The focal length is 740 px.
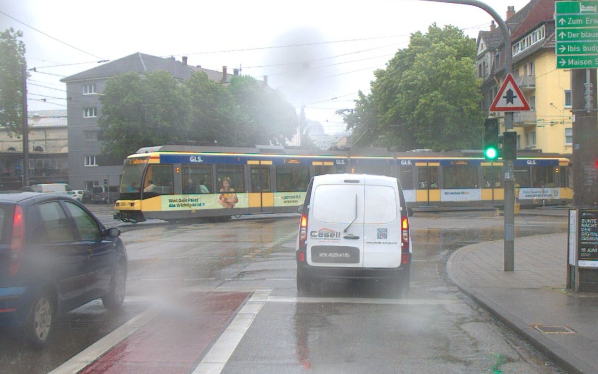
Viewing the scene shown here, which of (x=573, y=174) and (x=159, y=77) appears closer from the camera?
(x=573, y=174)

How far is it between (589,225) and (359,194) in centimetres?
374

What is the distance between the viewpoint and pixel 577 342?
724cm

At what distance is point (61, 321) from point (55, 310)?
118 mm

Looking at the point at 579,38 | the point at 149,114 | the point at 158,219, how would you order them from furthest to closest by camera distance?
the point at 149,114 > the point at 158,219 > the point at 579,38

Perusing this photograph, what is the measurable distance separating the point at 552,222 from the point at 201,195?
23196 millimetres

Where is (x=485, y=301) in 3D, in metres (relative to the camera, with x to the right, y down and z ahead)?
(2.60, 1.53, 10.16)

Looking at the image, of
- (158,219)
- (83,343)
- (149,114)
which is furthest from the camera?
(149,114)

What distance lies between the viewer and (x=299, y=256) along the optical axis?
420 inches

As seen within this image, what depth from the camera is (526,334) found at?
780 centimetres

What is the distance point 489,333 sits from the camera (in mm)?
7956

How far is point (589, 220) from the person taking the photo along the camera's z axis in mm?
11254

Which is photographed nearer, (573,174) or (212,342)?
(212,342)

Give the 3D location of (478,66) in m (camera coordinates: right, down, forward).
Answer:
(2.91, -1.87, 11.83)

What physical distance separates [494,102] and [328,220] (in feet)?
18.4

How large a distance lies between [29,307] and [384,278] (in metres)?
5.18

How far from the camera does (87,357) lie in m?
6.92

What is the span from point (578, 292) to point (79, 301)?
7302 millimetres

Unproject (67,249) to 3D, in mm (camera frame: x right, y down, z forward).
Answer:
(-2169, 558, 7136)

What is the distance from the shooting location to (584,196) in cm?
1138

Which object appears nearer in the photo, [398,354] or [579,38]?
[398,354]

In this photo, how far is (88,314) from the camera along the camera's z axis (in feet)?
23.3

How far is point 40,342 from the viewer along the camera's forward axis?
22.9 feet
